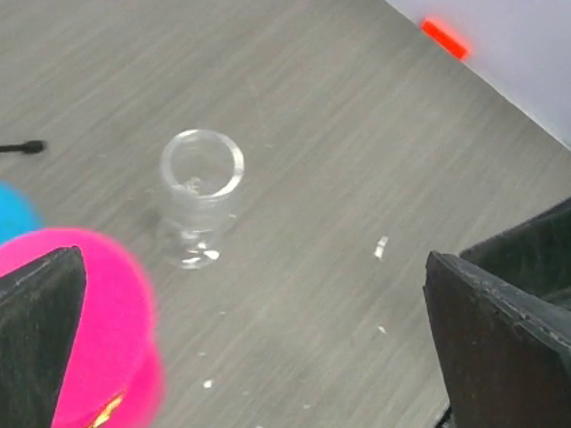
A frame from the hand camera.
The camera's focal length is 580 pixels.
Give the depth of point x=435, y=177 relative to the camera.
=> The distance from the camera to point x=435, y=177 is 0.695 meters.
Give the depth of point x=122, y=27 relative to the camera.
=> The distance from the camera to point x=122, y=27 is 0.679 meters.
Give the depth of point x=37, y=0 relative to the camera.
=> The distance from the camera to point x=37, y=0 is 0.667 meters.
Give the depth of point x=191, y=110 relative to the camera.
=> The distance from the camera to point x=191, y=110 is 0.658 meters.
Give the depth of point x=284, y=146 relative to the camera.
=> The distance from the camera to point x=284, y=146 is 0.666 meters.
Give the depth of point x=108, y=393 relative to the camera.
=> The distance from the camera to point x=108, y=393 is 0.216 meters.
